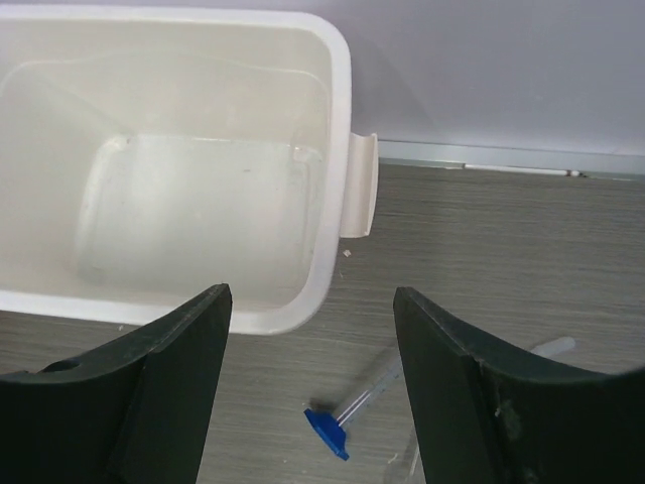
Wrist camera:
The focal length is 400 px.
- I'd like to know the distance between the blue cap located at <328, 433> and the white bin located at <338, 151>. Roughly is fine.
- Straight line: 26 cm.
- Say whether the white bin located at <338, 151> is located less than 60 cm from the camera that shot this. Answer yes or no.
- Yes.
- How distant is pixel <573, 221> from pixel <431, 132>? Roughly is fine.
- It comes to 18 cm.
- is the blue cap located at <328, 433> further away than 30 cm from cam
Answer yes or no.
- Yes.
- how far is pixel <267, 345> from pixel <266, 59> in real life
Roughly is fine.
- Best guess: 28 cm.
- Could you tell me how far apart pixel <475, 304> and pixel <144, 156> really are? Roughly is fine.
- Approximately 41 cm.
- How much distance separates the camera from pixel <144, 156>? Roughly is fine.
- Somewhere near 47 cm.
